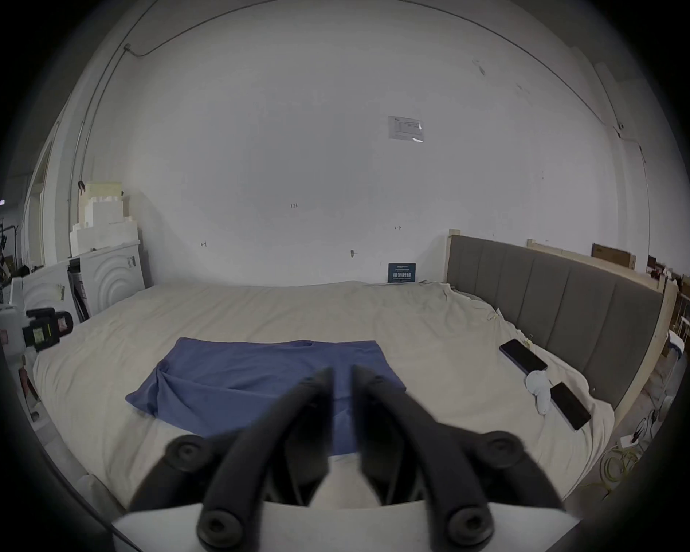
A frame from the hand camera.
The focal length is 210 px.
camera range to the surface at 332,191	111.8 cm
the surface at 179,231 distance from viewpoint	112.7 cm
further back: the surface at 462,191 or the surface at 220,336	The surface at 462,191
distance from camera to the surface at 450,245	111.6 cm
